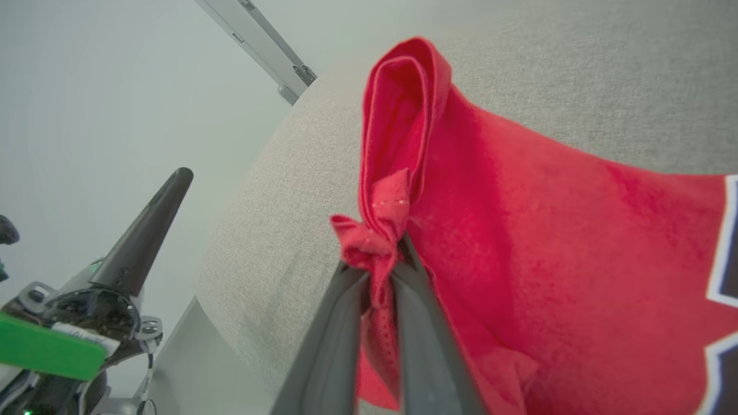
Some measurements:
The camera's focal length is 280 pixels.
In this image, the depth of the spot at pixel (578, 129) is roughly 19 centimeters.
By my estimate, the spot at pixel (200, 285) is 39 centimeters from the camera.
The spot at pixel (277, 342) lies at roughly 26 centimeters from the camera.
Between the spot at pixel (296, 248) and the spot at pixel (189, 25), the one that comes first in depth is the spot at pixel (296, 248).
